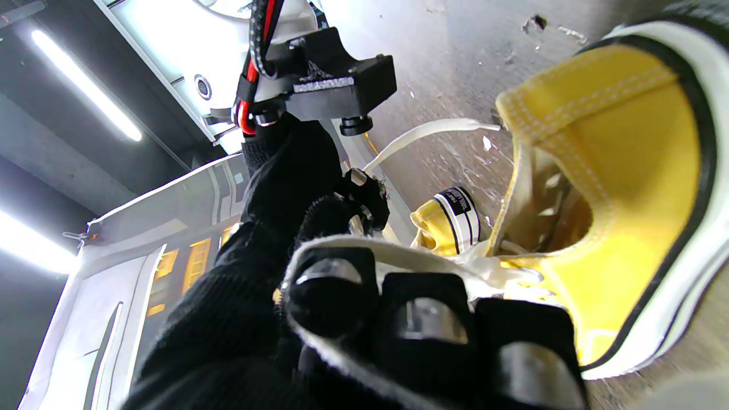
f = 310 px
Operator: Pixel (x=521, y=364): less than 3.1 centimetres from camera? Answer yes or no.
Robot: No.
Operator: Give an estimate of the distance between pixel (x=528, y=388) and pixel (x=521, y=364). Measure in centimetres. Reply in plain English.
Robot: The vector from pixel (x=528, y=388) to pixel (x=521, y=364) has a length of 0.6 centimetres.
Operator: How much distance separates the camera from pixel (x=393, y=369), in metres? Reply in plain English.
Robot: The z-distance from the camera to pixel (x=393, y=369) is 0.079 metres.
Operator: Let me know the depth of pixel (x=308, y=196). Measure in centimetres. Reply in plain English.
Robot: The estimated depth of pixel (x=308, y=196) from the camera is 19.3 centimetres.
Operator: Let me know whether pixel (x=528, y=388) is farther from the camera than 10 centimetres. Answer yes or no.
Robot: No.
